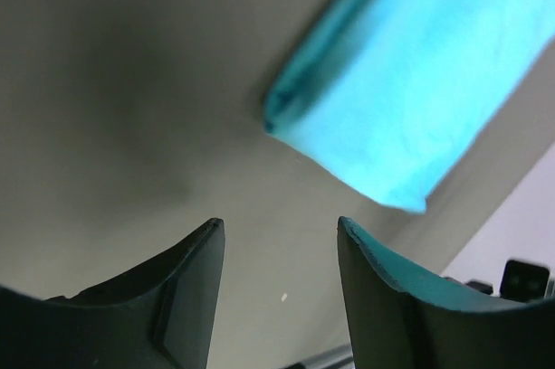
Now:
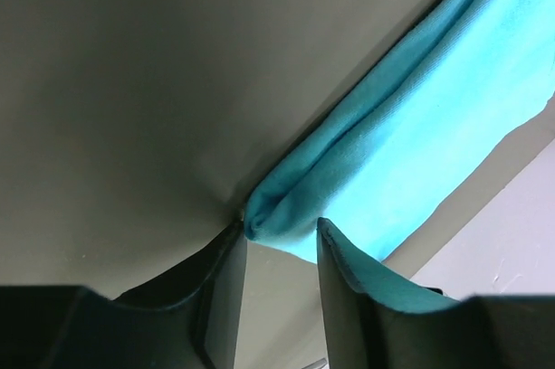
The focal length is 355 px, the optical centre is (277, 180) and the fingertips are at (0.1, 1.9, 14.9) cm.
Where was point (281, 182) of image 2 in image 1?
[292, 77]
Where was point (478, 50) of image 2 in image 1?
out of view
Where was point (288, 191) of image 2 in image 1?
[299, 86]
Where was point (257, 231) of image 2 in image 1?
[275, 123]
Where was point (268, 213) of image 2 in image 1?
[282, 110]
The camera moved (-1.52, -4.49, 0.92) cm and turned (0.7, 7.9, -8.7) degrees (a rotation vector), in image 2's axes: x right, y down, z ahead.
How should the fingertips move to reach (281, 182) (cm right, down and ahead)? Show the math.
Match in image 1: (292, 77)
Lens distortion: small
With the camera's turn undone = (292, 77) rotated by (-0.7, -7.9, 8.7) degrees = (258, 81)
Shift in y = 81 - 182 = -101 px
Pixels from centre = 81 - 180 = -99 px
Depth = (focal length * move down - pixels from centre * move ahead) / shift = (355 * (-4.49) - (-99) * 0.92) / (-101) = (-1593.95 - (-91.08)) / (-101) = -1502.87 / (-101) = 14.9 cm
Right of the camera = (x - centre x) * depth / focal length = (281 - 277) * 14.9 / 355 = 0.2 cm
Down from the camera = (y - centre y) * depth / focal length = (182 - 180) * 14.9 / 355 = 0.1 cm
From the fingertips = (right, down, depth) - fingertips = (0.2, 0.1, 14.9) - (0.1, 1.9, 14.9) = (0.1, -1.8, 0.0) cm
If I closed now, would that point be between the fingertips? maybe
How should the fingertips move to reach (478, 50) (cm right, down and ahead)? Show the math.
Match in image 1: out of view, so can't triangulate
Estimated depth: about 15.2 cm
Right of the camera: about 8.7 cm
Down from the camera: about -5.7 cm
From the fingertips = (right, down, depth) - fingertips = (8.7, -5.7, 15.2) - (0.1, 1.9, 14.9) = (8.6, -7.6, 0.3) cm
If I closed now, would that point be between the fingertips? no
